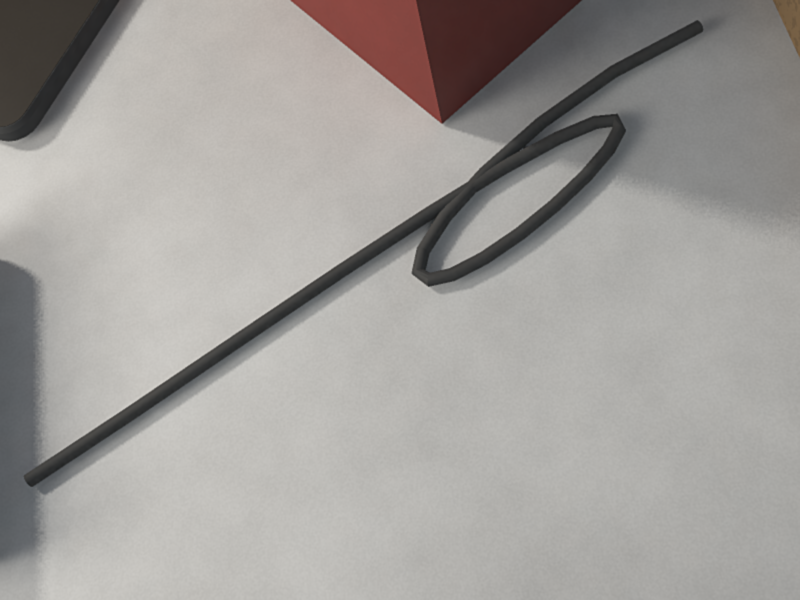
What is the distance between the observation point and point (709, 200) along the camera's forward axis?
0.868ft

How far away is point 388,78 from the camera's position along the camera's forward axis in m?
0.299

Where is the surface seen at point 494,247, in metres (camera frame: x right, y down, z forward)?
(0.029, -0.016, 0.266)

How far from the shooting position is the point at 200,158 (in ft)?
0.992

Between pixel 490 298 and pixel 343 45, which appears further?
pixel 343 45

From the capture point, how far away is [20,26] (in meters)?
0.330

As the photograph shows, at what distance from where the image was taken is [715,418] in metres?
0.239

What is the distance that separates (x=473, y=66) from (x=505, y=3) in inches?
0.87

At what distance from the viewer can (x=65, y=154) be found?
313mm

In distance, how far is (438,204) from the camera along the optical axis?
0.901 ft

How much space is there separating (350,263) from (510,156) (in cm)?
6.2

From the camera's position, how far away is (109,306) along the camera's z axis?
285mm

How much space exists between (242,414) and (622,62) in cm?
16.7

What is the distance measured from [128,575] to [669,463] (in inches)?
6.17

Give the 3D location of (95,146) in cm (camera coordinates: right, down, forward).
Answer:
(-11.0, -5.5, 31.2)

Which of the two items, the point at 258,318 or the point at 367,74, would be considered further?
the point at 367,74

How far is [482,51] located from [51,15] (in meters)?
0.170

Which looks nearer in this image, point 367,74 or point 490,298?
point 490,298

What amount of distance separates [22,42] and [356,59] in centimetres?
12.9

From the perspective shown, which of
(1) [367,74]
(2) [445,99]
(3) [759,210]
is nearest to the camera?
(3) [759,210]

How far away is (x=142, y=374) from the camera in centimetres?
27.4

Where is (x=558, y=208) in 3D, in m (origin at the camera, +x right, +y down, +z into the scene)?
(0.049, -0.028, 0.268)

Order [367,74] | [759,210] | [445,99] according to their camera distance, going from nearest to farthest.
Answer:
[759,210]
[445,99]
[367,74]
